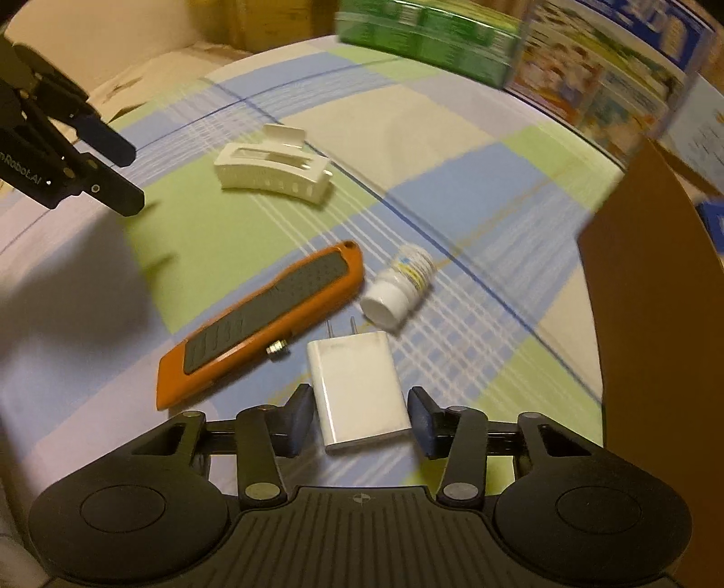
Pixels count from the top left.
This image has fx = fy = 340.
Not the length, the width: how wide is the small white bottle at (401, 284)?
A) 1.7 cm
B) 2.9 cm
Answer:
B
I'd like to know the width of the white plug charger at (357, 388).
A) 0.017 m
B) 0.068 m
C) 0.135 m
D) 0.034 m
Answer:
D
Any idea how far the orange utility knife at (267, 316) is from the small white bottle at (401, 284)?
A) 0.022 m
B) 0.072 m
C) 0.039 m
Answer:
B
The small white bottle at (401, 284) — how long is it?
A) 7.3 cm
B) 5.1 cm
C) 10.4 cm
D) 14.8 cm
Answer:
B
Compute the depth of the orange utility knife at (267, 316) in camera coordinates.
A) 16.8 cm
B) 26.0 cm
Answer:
A
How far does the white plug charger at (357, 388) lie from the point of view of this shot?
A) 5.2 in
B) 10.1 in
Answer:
A
